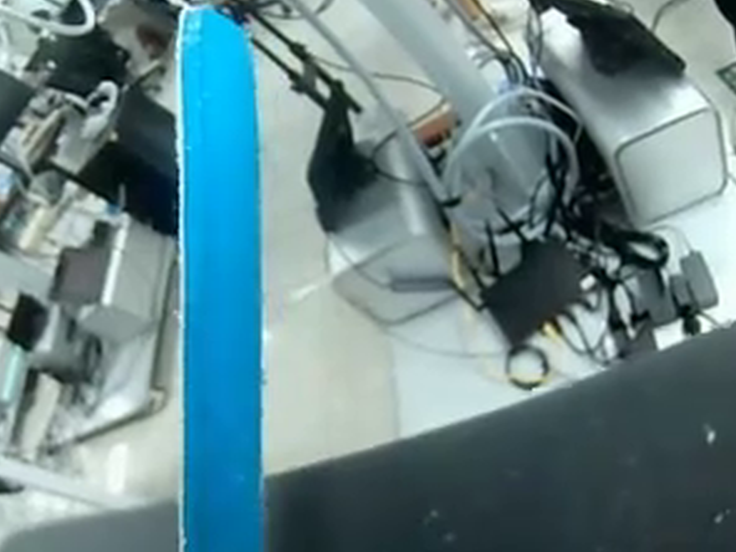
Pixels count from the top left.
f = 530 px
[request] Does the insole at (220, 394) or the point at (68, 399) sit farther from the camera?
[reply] The point at (68, 399).
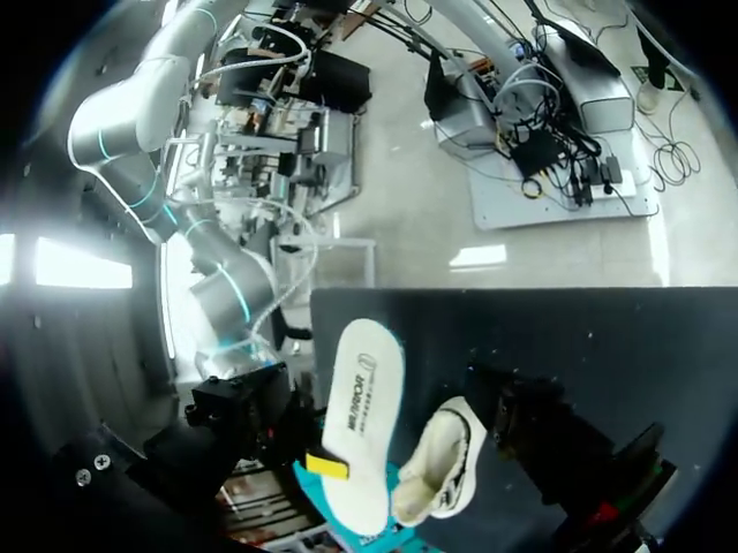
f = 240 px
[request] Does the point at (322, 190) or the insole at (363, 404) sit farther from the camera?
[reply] The point at (322, 190).
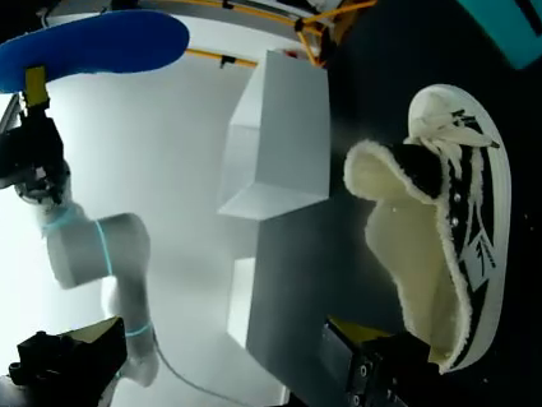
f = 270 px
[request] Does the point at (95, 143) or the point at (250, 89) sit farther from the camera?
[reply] The point at (95, 143).
